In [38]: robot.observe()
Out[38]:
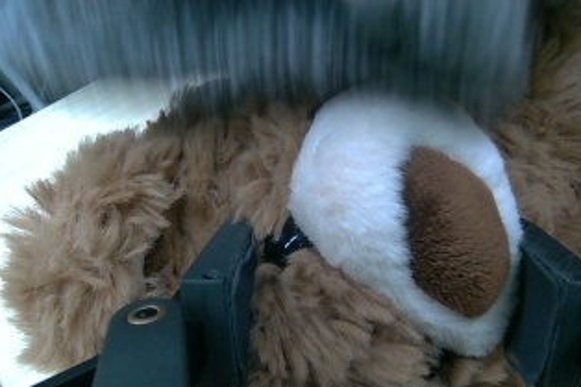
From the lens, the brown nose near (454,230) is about 81 millimetres away.
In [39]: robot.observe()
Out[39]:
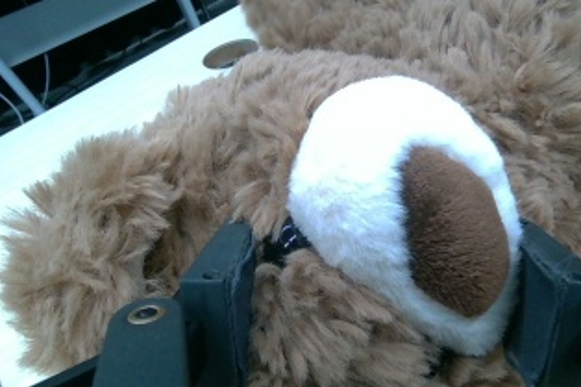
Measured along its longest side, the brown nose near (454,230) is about 35 millimetres.
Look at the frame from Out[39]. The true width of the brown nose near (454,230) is 21 millimetres.
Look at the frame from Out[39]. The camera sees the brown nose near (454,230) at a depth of 85 millimetres.
